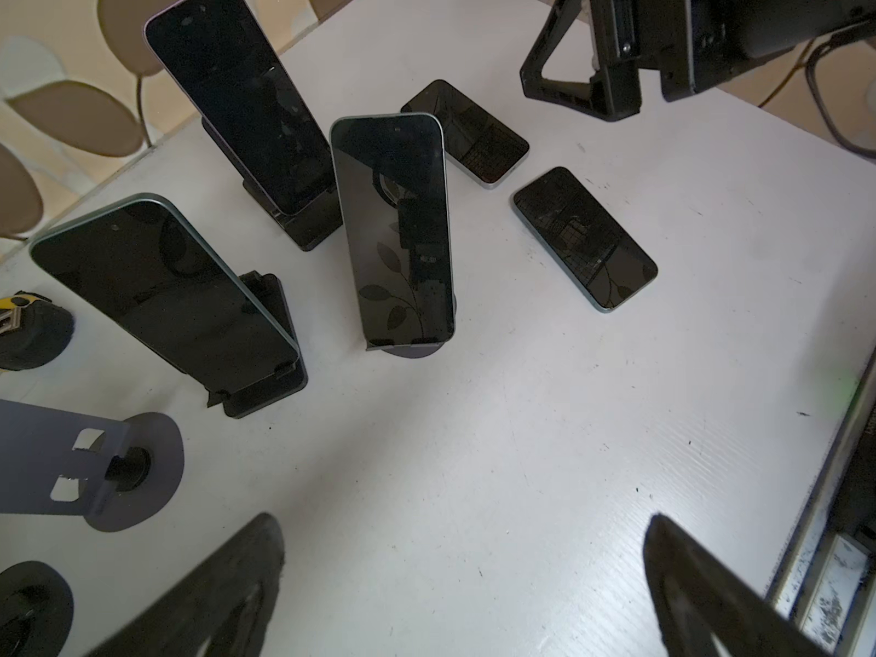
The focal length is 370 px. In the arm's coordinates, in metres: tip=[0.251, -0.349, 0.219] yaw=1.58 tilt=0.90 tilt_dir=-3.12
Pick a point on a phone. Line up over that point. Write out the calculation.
Phone: pixel (394, 238)
Spot straight below the gripper: (466, 519)
Gap right in the picture ≈ -0.046 m
Gap up in the picture ≈ 0.164 m
Picture right, in the arm's axes = (cos(yaw), sin(yaw)) = (cos(1.58), sin(1.58)) = (-0.009, 1.000)
Picture up, in the arm's axes = (-sin(yaw), cos(yaw)) = (-1.000, -0.009)
Move = gap right * picture right + gap up * picture up = -0.046 * (-0.009, 1.000) + 0.164 * (-1.000, -0.009) = (-0.164, -0.047) m
New position = tip + move = (0.251, -0.349) + (-0.164, -0.047) = (0.087, -0.396) m
Length of the move = sqrt((-0.164)^2 + (-0.047)^2) = 0.171 m
Lined up before moving (within 0.02 m)? 0.171 >= 0.02, so no
